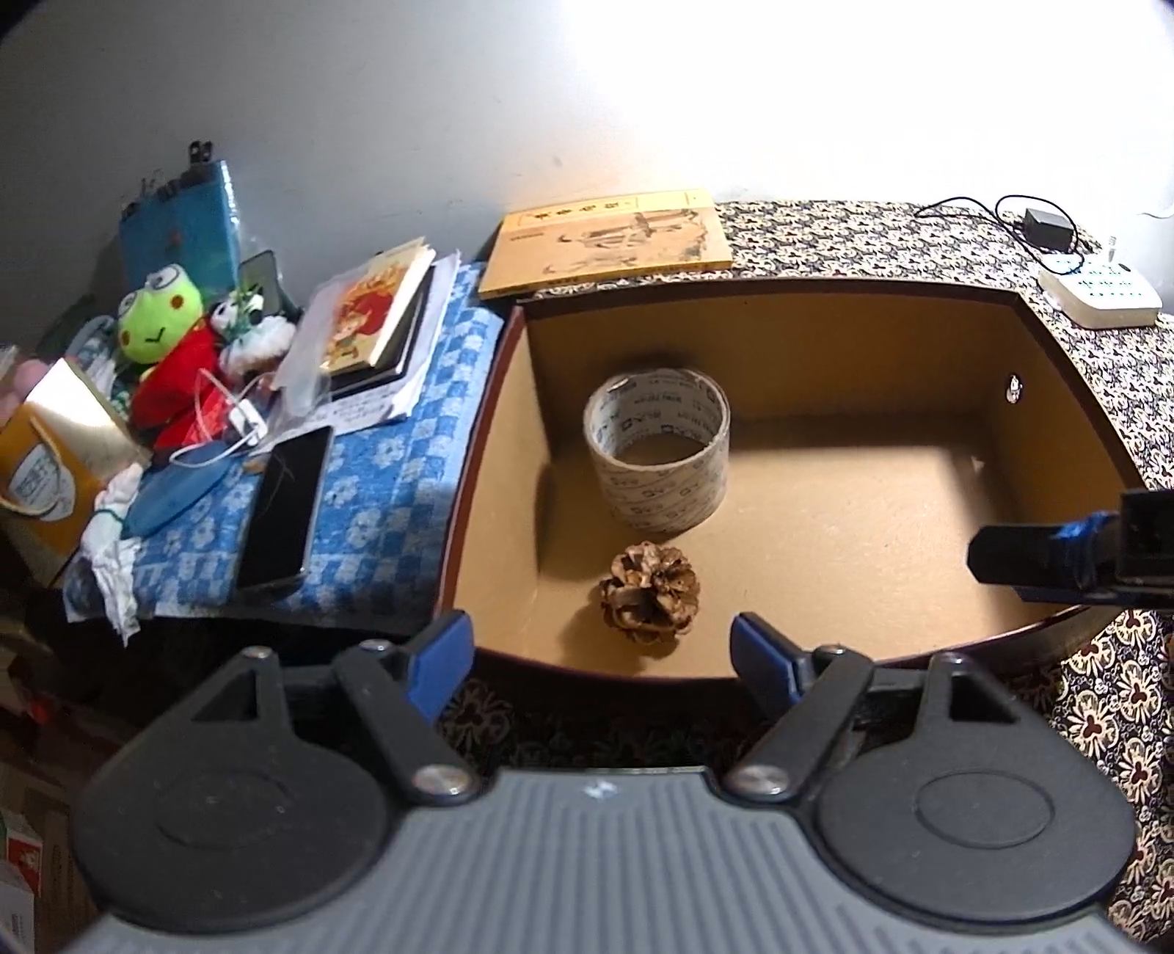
Operator: How wide is the tape roll @ column 658, row 498 from the gripper's point of view?
Robot: Just about 2.8 in.
Operator: How distant is the pine cone @ column 650, row 594 from the box @ column 882, row 432?
Robot: ~7.9 in
Operator: i need the depth for the pine cone @ column 650, row 594
Robot: Depth: 10.0 in.
